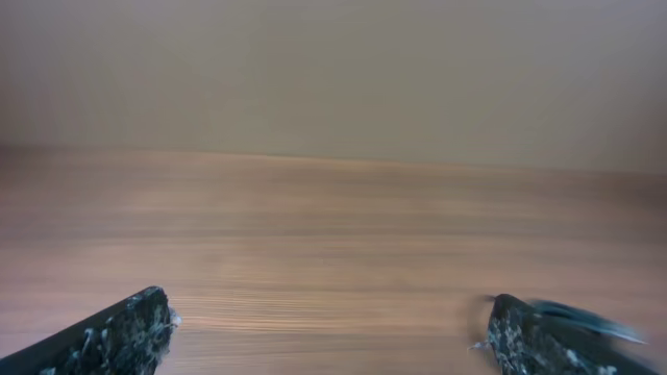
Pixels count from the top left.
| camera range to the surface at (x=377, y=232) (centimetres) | 43 |
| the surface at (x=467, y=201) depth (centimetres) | 53 |
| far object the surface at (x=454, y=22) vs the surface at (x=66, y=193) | surface at (x=454, y=22) |
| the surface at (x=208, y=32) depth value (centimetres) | 52 |
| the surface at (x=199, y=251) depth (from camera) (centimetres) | 37 |
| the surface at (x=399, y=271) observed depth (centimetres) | 37 |
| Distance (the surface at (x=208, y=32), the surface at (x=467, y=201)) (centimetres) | 48 |
